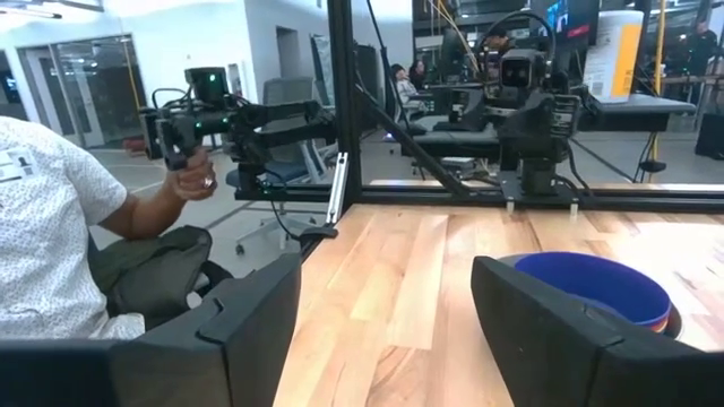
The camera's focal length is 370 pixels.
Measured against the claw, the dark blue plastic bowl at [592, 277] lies right.
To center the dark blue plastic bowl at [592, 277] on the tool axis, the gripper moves 0.22 meters right and 0.14 meters down.
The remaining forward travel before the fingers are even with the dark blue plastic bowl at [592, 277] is 0.22 meters.
